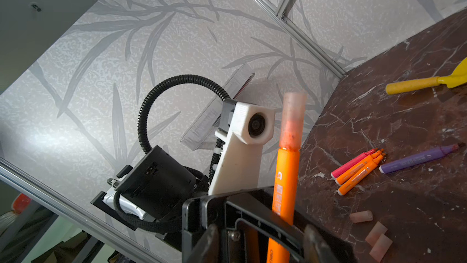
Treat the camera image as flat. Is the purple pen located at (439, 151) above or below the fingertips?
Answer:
Above.
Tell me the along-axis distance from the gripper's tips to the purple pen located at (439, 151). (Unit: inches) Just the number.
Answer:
6.9
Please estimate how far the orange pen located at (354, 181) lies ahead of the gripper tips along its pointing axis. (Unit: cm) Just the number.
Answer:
24.4
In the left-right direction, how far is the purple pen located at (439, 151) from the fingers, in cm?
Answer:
28.2 to the right
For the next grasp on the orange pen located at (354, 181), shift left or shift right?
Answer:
right
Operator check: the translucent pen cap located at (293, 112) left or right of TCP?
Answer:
right
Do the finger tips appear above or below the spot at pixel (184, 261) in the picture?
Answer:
Above.
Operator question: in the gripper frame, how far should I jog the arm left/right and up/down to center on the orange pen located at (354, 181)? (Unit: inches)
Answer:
8.3 to the right and 7.4 down
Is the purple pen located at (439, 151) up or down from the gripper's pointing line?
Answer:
down
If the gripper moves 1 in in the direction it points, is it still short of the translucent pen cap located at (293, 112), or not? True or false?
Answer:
True.
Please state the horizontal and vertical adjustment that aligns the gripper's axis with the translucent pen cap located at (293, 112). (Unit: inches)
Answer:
1.0 to the right and 1.6 up
